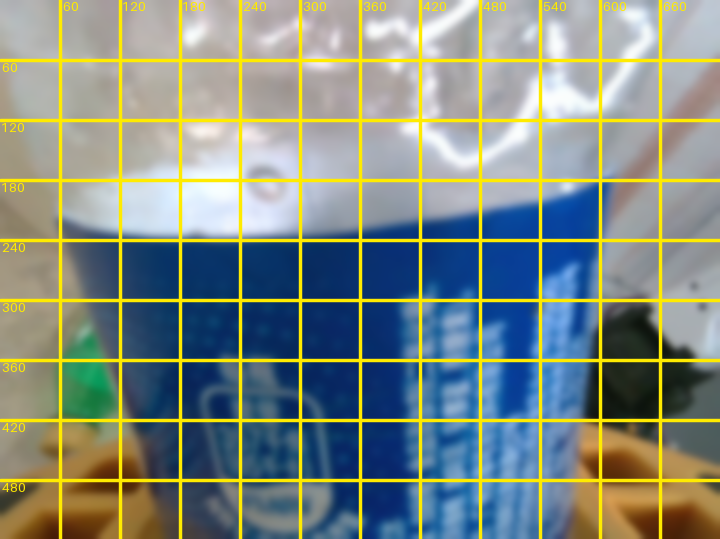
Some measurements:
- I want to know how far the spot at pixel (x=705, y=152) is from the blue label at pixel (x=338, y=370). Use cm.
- Close to 71 centimetres.
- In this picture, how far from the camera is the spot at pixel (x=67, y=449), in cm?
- Estimated at 28 centimetres.
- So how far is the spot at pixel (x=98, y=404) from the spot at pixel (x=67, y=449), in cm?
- My estimate is 3 centimetres.
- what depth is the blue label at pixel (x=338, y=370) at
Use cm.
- About 5 centimetres from the camera.
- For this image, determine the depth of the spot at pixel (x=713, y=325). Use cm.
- I'd say 33 centimetres.
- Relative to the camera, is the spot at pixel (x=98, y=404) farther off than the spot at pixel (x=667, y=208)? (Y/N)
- N.
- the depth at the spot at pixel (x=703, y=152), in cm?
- About 57 centimetres from the camera.
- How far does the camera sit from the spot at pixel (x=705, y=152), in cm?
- Approximately 57 centimetres.
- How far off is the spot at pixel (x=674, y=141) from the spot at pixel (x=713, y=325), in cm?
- Looks like 35 centimetres.
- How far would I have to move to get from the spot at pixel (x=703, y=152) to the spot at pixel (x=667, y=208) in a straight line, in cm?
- 9 centimetres or so.
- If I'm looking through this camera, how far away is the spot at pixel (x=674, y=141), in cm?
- That's 57 centimetres.
